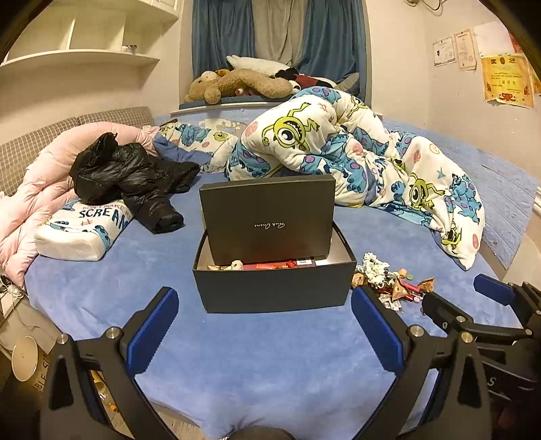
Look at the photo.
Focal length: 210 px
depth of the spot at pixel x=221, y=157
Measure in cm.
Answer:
about 132.7 cm
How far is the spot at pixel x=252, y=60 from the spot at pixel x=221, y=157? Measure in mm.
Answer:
about 1034 mm
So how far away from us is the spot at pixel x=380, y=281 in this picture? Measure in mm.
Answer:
about 410 mm
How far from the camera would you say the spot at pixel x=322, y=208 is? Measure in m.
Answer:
about 0.479 m
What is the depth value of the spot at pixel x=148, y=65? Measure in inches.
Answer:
about 48.1 in
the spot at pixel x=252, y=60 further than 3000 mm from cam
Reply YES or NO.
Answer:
NO
